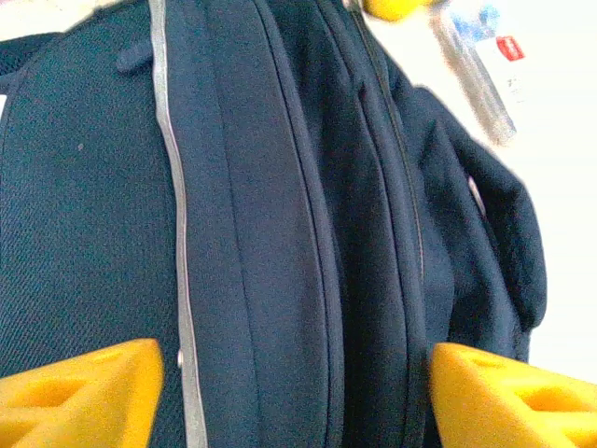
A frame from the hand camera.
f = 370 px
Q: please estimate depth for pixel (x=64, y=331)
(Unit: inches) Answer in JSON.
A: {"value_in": 6.1}
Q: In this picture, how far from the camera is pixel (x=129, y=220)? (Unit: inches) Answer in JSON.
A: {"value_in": 6.1}
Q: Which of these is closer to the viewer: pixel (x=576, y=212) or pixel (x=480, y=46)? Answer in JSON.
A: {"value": "pixel (x=576, y=212)"}
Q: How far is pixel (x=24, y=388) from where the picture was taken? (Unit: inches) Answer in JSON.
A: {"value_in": 2.7}
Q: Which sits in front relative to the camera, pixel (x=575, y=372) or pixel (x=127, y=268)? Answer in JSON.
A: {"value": "pixel (x=127, y=268)"}
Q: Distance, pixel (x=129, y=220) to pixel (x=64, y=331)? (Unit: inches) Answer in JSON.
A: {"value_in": 2.2}
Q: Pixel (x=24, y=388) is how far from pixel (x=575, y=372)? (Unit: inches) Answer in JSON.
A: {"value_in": 9.4}
